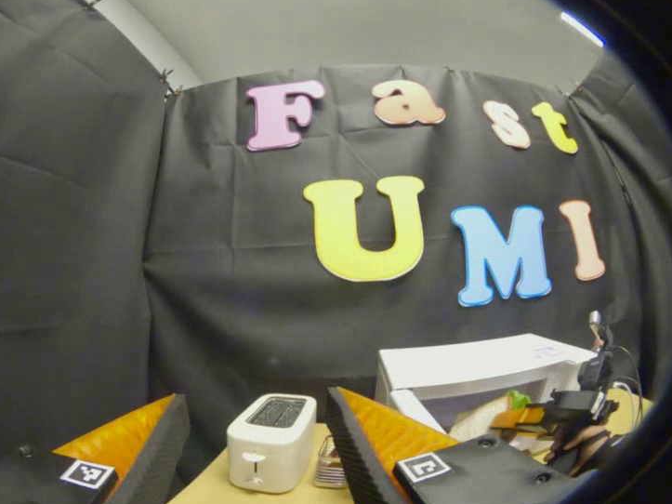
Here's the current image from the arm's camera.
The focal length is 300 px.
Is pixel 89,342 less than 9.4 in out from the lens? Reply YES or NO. NO
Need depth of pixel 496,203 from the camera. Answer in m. Its depth is about 0.870 m.
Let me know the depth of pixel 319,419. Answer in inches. About 28.4 in.
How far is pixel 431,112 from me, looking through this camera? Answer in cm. I'd estimate 96.2 cm.
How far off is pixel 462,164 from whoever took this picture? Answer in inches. I'd say 35.6 in.
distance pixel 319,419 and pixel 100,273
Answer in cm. Approximately 75.4 cm.
